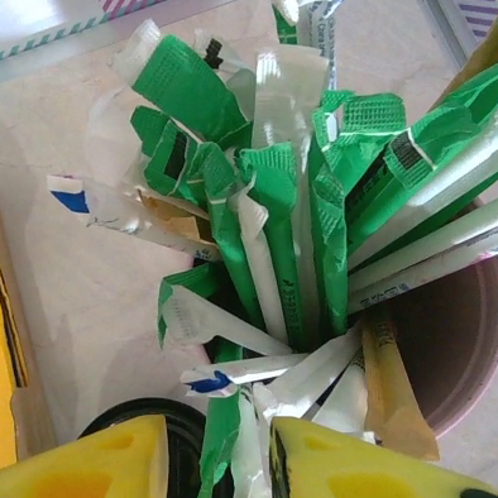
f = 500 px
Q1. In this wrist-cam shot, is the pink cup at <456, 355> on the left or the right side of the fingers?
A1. right

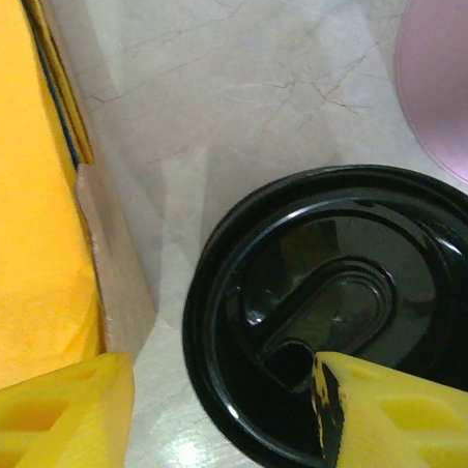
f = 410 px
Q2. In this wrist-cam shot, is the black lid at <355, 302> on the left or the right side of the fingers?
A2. right

